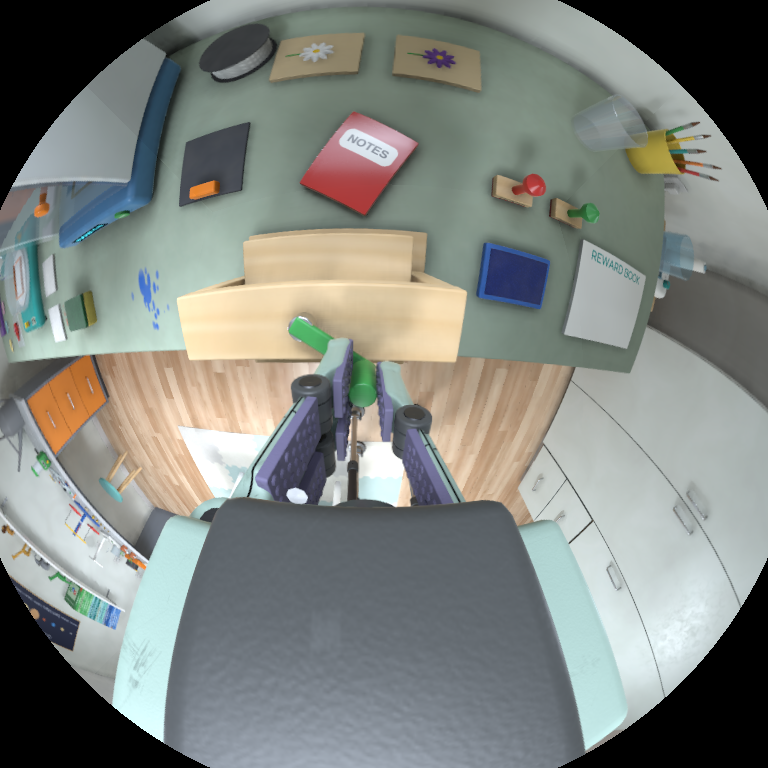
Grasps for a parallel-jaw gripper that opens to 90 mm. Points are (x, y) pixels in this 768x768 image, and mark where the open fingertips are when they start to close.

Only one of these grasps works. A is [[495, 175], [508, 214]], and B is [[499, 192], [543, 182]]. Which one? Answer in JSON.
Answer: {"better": "B", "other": "misses"}

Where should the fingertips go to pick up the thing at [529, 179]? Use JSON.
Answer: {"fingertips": [[514, 170], [531, 207]]}

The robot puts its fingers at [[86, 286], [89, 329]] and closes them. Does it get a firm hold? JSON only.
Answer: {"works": true}

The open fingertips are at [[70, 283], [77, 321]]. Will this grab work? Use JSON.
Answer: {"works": false, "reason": "finger_hits_object"}

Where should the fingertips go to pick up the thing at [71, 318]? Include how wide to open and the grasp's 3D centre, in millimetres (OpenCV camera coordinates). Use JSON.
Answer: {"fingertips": [[79, 289], [87, 329]], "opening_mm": 83, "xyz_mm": [-580, -143, 219]}

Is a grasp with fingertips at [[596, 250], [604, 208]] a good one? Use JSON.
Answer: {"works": false, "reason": "misses"}

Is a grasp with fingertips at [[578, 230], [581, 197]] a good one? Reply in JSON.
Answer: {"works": true}

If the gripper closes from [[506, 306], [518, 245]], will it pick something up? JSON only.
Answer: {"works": true}

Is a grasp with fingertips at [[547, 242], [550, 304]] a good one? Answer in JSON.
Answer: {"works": false, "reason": "slips"}

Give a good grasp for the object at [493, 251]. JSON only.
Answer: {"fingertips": [[507, 309], [518, 243]]}

